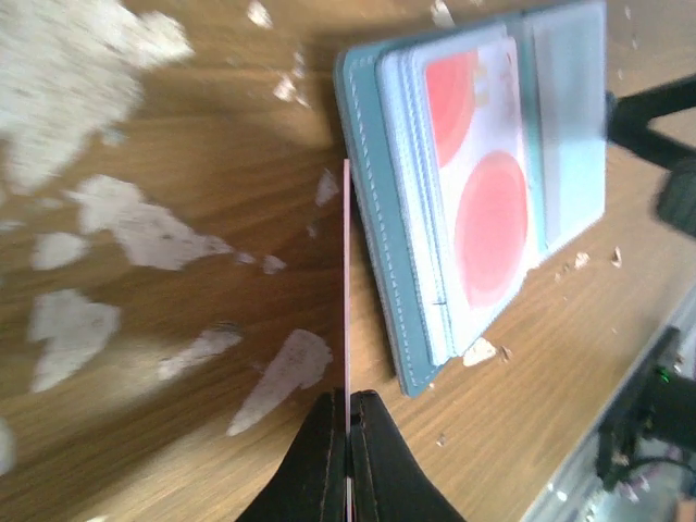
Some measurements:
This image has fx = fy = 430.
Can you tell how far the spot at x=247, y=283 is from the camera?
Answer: Somewhere near 10.1 centimeters.
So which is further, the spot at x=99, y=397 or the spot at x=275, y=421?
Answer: The spot at x=275, y=421 is deeper.
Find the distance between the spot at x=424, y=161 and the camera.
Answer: Estimated at 11.5 centimeters.
